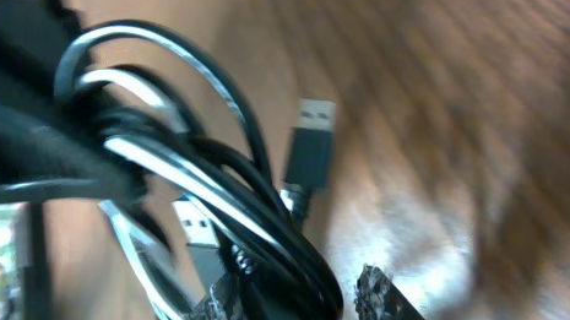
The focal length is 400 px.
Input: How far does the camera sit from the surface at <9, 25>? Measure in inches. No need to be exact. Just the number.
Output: 5
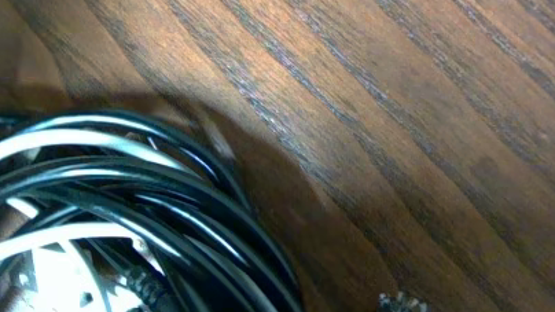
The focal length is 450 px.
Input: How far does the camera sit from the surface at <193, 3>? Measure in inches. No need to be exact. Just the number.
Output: 4
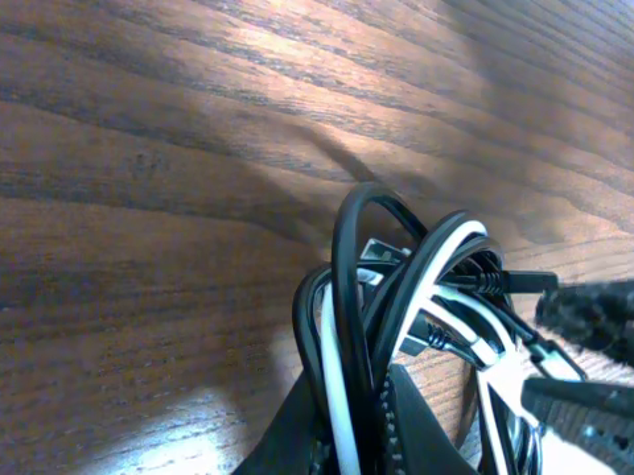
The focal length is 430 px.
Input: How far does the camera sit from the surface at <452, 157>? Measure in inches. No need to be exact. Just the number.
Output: 6
